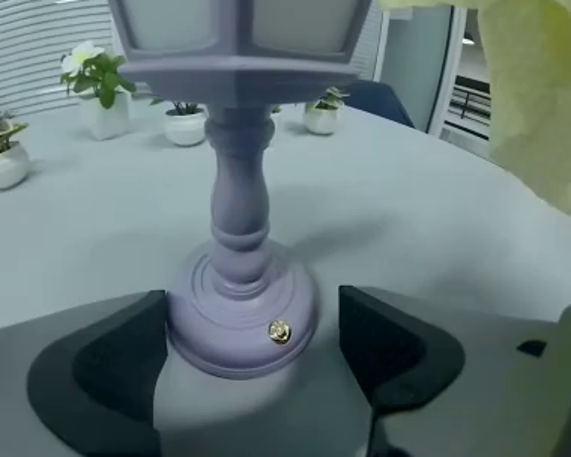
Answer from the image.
measured depth of the spot at pixel x=92, y=115	23.1 centimeters
range to the spot at pixel x=281, y=164	25.3 centimeters
depth reading for the spot at pixel x=72, y=29	29.6 centimeters
closer to camera (the spot at pixel x=358, y=274 vs the spot at pixel x=111, y=98)	The spot at pixel x=358, y=274
the spot at pixel x=176, y=269 distance to camera	13.0 centimeters
estimated depth of the spot at pixel x=442, y=59	130.3 centimeters
distance between the spot at pixel x=442, y=59 and the spot at pixel x=358, y=274	213.0 centimeters
the spot at pixel x=72, y=29 / the spot at pixel x=176, y=269 distance	75.6 centimeters
